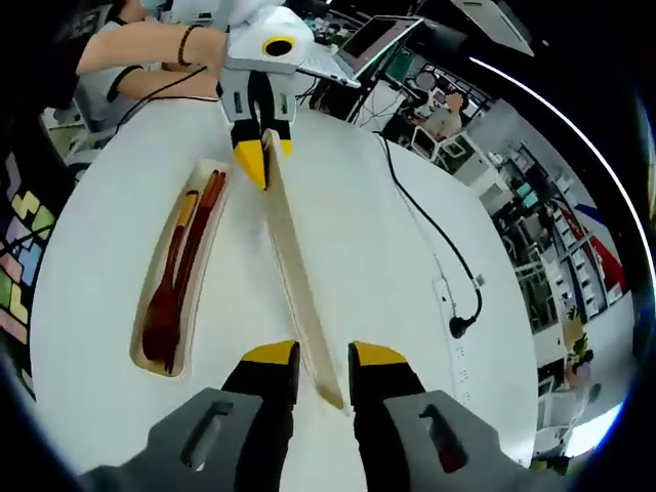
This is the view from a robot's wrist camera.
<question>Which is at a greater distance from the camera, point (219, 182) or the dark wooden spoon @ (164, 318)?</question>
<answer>point (219, 182)</answer>
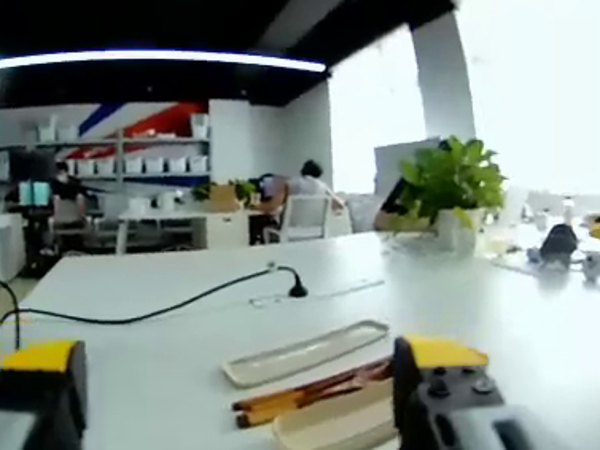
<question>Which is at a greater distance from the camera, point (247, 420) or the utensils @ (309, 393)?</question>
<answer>utensils @ (309, 393)</answer>
